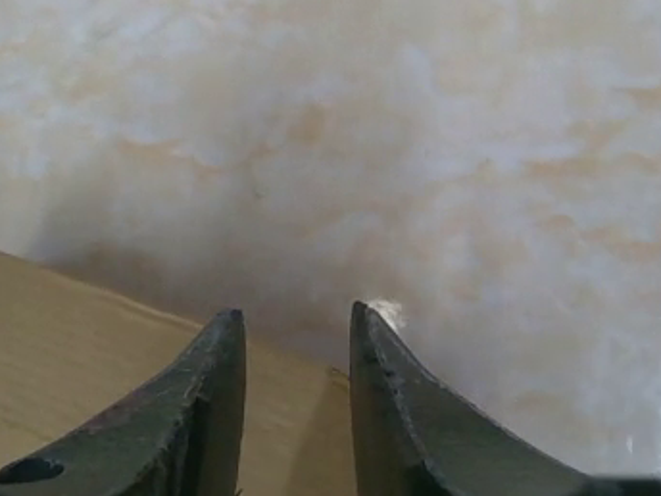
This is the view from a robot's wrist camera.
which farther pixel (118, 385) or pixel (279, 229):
pixel (279, 229)
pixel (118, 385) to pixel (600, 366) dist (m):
0.177
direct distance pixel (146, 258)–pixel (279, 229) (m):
0.063
